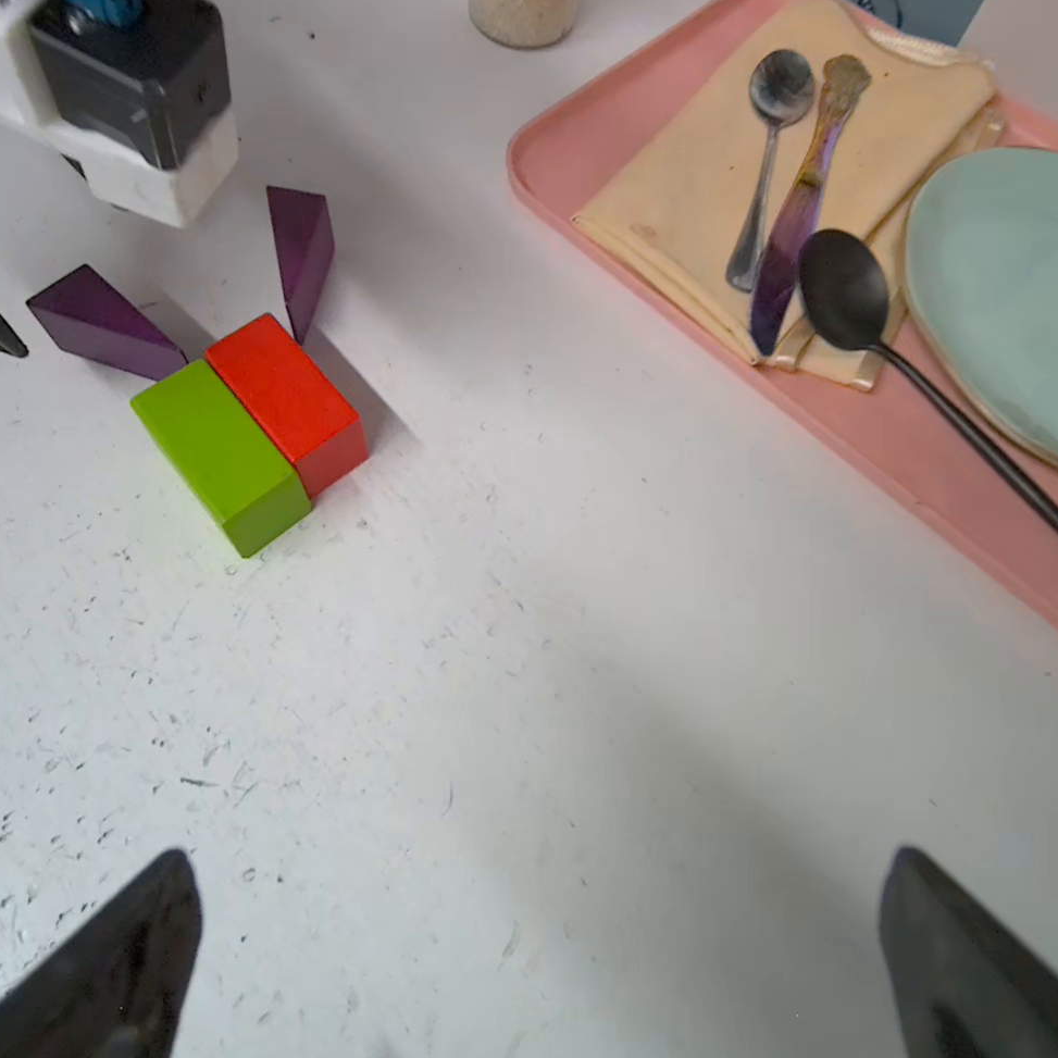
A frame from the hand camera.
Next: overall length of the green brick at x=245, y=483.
Approx. 0.066 m

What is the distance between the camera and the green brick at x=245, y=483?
Approx. 0.251 m

